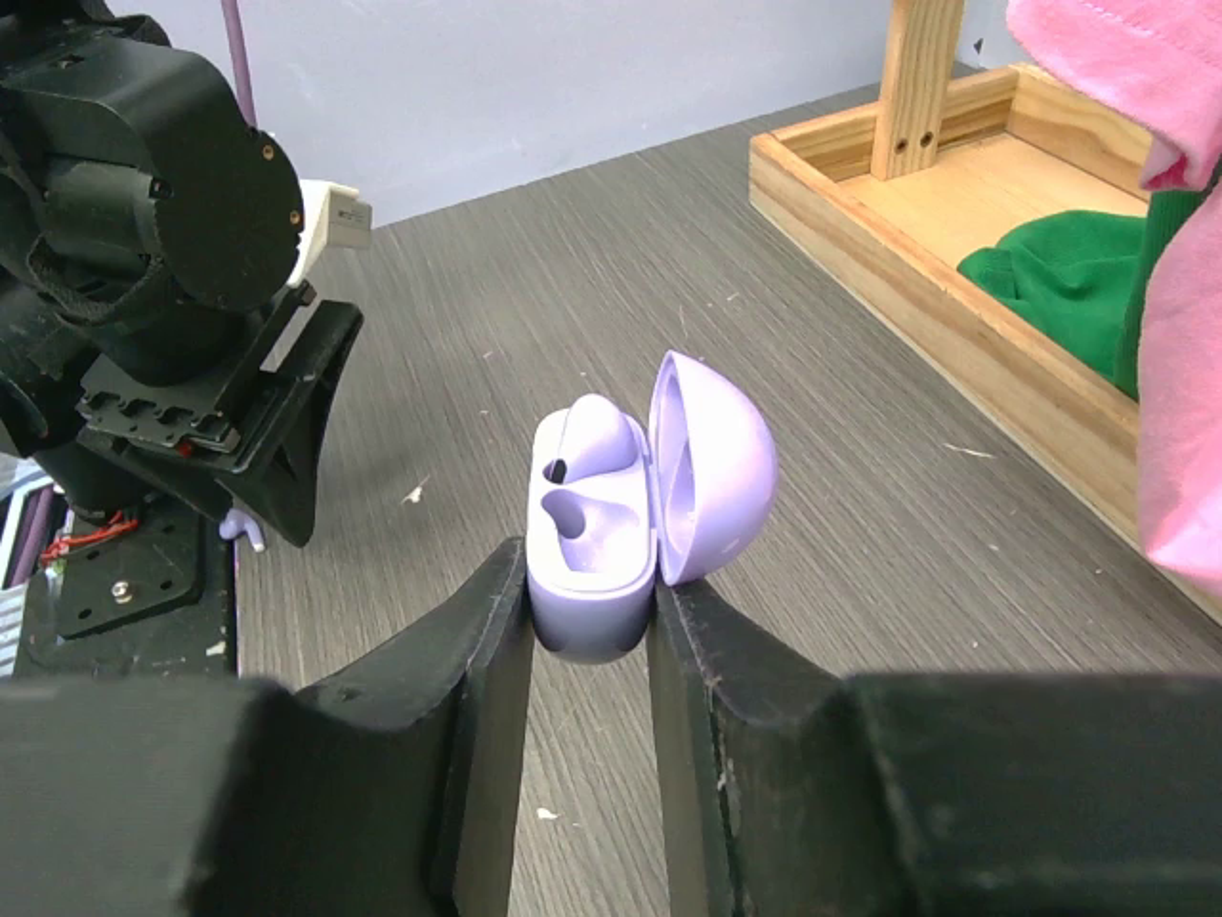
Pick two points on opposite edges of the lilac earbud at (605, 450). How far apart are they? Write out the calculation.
Real size ≈ 1.3 cm
Edges: (561, 432), (632, 461)
Apparent size = √((632 − 561)² + (461 − 432)²) = 77 px
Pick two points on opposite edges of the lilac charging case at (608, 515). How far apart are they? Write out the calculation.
Real size ≈ 4.4 cm
Edges: (529, 585), (744, 396)
Apparent size = √((744 − 529)² + (585 − 396)²) = 286 px
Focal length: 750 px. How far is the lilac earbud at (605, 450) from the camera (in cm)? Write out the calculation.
Distance = focal length × real size ÷ apparent size = 750 × 1.3 ÷ 77 = 12.7 cm
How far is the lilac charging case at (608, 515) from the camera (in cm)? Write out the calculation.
Distance = focal length × real size ÷ apparent size = 750 × 4.4 ÷ 286 = 11.5 cm
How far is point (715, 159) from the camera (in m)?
0.636
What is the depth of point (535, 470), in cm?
13.0
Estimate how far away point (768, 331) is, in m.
0.468
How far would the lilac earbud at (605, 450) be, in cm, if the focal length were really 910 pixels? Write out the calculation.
Distance = focal length × real size ÷ apparent size = 910 × 1.3 ÷ 77 = 15.4 cm
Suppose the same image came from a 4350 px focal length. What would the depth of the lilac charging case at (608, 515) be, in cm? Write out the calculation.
Distance = focal length × real size ÷ apparent size = 4350 × 4.4 ÷ 286 = 66.9 cm
